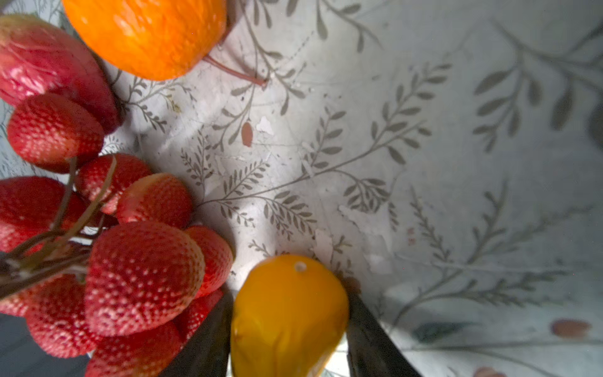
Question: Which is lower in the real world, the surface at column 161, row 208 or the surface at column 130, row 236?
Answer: surface at column 161, row 208

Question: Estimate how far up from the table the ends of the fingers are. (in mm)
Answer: 16

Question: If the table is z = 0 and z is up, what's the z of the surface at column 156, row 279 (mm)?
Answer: 49

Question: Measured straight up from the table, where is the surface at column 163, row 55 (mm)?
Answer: 32

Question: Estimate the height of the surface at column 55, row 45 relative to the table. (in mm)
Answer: 24

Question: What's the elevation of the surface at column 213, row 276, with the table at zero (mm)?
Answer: 19

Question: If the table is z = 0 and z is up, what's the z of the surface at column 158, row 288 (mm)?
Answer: 49

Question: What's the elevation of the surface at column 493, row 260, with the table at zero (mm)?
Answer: 0

